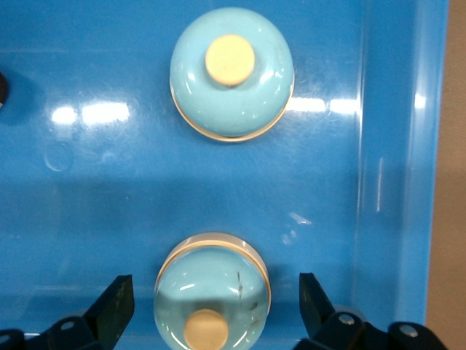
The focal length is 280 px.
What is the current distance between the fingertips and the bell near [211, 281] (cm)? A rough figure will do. Roughly 4 cm.
